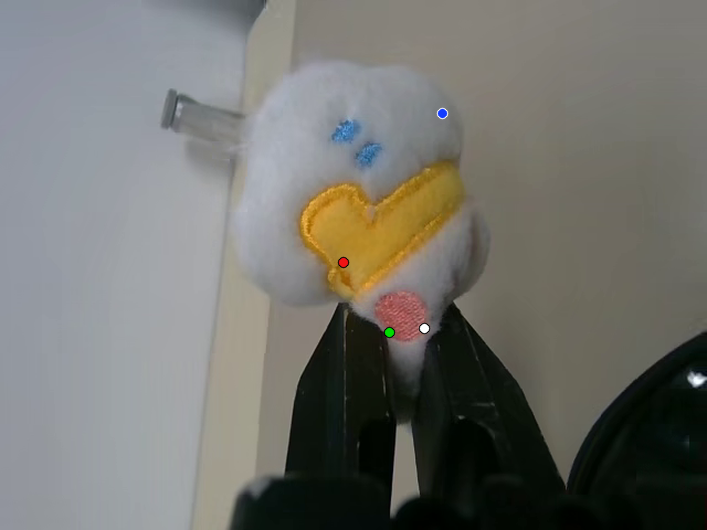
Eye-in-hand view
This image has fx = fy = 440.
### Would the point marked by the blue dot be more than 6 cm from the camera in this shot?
Yes.

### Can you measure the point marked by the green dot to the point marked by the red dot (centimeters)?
1.4 cm.

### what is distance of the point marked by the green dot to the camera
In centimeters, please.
7.1 cm.

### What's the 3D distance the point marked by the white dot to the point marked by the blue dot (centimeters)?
3.8 cm.

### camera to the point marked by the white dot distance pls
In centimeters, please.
7.1 cm.

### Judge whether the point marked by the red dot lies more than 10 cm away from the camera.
No.

